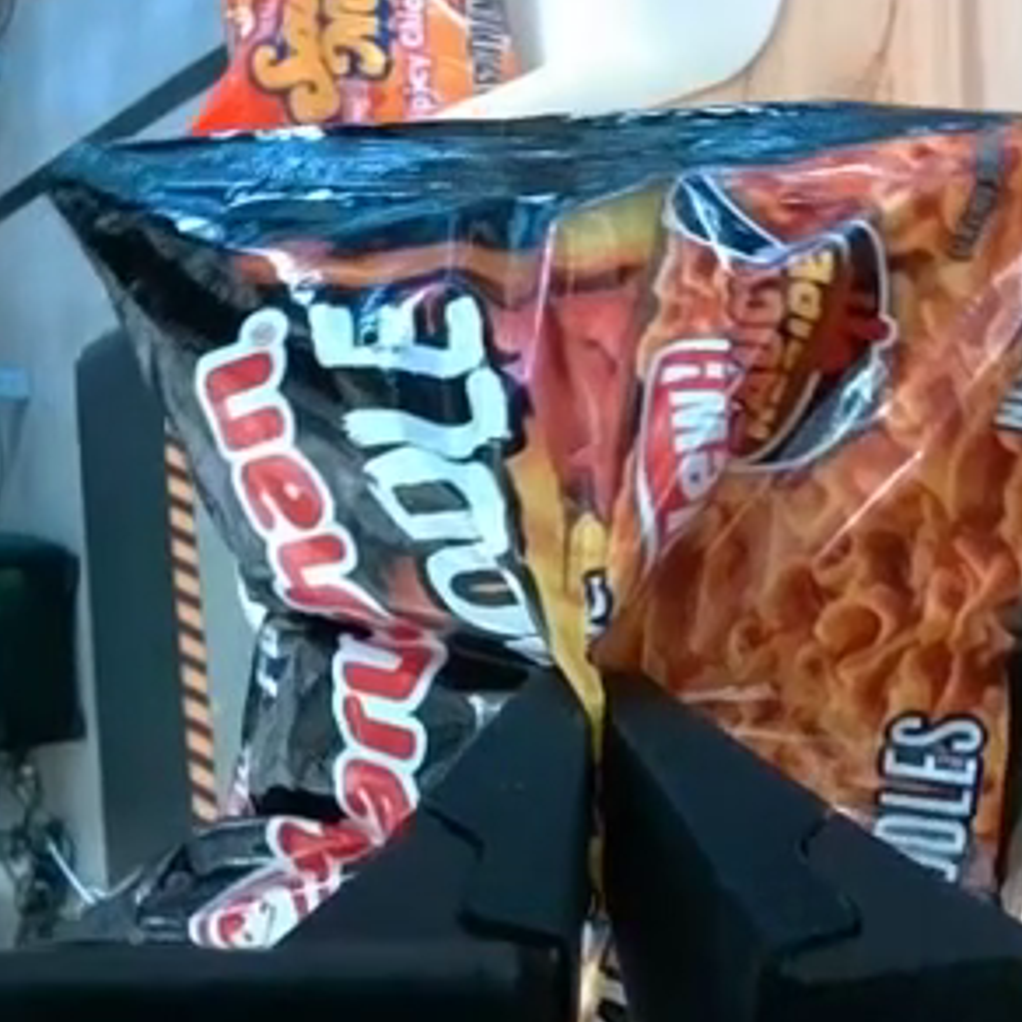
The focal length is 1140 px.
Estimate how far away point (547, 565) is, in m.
0.102
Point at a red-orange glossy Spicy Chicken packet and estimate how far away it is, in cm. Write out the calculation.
Location: (369, 36)
Edges: (225, 8), (502, 8)
Span in the image = 502 - 225 = 277 px
Actual span ≈ 10.0 cm
Distance from the camera = focal length * actual span / span in the image = 1140 * 10.0 / 277 = 41.2 cm
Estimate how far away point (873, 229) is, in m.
0.115
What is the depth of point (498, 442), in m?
0.104
